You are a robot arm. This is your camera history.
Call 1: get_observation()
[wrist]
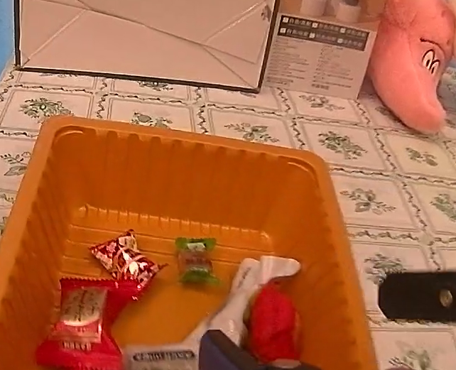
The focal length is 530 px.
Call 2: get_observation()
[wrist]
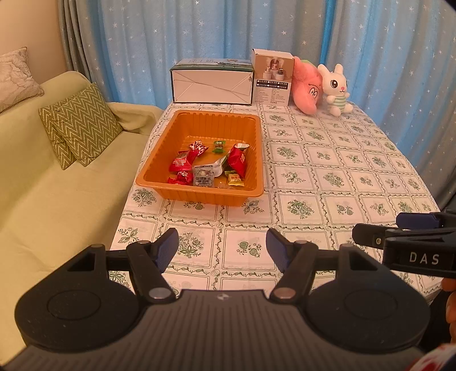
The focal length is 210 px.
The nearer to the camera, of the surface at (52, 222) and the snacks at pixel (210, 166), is the snacks at pixel (210, 166).
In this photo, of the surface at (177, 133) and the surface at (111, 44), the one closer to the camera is the surface at (177, 133).
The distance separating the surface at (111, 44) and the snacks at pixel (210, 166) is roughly 1148 mm.
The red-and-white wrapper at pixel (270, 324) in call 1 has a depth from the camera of 293 mm.
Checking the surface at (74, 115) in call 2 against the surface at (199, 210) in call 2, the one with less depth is the surface at (199, 210) in call 2.
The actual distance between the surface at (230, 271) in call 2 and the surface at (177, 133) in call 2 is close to 341 mm.
